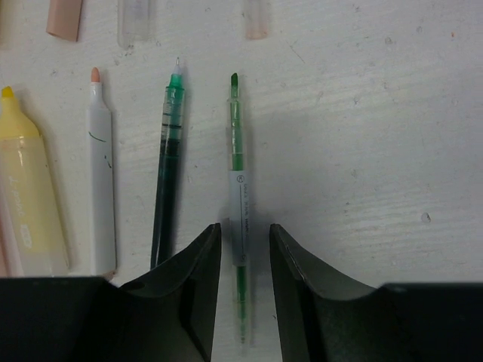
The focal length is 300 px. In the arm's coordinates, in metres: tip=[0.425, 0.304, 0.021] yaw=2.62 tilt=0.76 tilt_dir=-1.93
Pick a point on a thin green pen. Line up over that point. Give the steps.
Thin green pen: pixel (238, 180)
Going straight down, the gripper lands at: (244, 221)
Gap right in the picture ~ -0.003 m
Gap up in the picture ~ 0.020 m
Picture right, in the arm's axes = (cos(yaw), sin(yaw)) = (cos(2.62), sin(2.62)) = (-0.867, 0.498)
Picture up, in the arm's axes = (-sin(yaw), cos(yaw)) = (-0.498, -0.867)
Move = gap right * picture right + gap up * picture up = -0.003 * (-0.867, 0.498) + 0.020 * (-0.498, -0.867) = (-0.007, -0.019) m
New position = tip + move = (0.425, 0.304) + (-0.007, -0.019) = (0.418, 0.285) m
Length of the move = sqrt((-0.007)**2 + (-0.019)**2) = 0.02025 m
Lined up before moving (within 0.02 m)? 0.02025 >= 0.02, so no
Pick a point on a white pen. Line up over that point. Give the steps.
White pen: pixel (99, 120)
Going straight down, the gripper lands at: (244, 221)
Gap right in the picture ~ -0.071 m
Gap up in the picture ~ 0.050 m
Picture right, in the arm's axes = (cos(yaw), sin(yaw)) = (cos(2.62), sin(2.62)) = (-0.867, 0.498)
Picture up, in the arm's axes = (-sin(yaw), cos(yaw)) = (-0.498, -0.867)
Move = gap right * picture right + gap up * picture up = -0.071 * (-0.867, 0.498) + 0.050 * (-0.498, -0.867) = (0.037, -0.079) m
New position = tip + move = (0.425, 0.304) + (0.037, -0.079) = (0.462, 0.225) m
Length of the move = sqrt(0.037**2 + (-0.079)**2) = 0.087 m
Lined up before moving (within 0.02 m)? 0.087 >= 0.02, so no
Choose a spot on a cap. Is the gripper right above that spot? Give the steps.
Cap: pixel (61, 26)
Going straight down, the gripper lands at: (244, 221)
Gap right in the picture ~ -0.087 m
Gap up in the picture ~ 0.094 m
Picture right, in the arm's axes = (cos(yaw), sin(yaw)) = (cos(2.62), sin(2.62)) = (-0.867, 0.498)
Picture up, in the arm's axes = (-sin(yaw), cos(yaw)) = (-0.498, -0.867)
Move = gap right * picture right + gap up * picture up = -0.087 * (-0.867, 0.498) + 0.094 * (-0.498, -0.867) = (0.029, -0.125) m
New position = tip + move = (0.425, 0.304) + (0.029, -0.125) = (0.454, 0.179) m
Length of the move = sqrt(0.029**2 + (-0.125)**2) = 0.128 m
Lined up (within 0.02 m)? 0.128 >= 0.02, so no
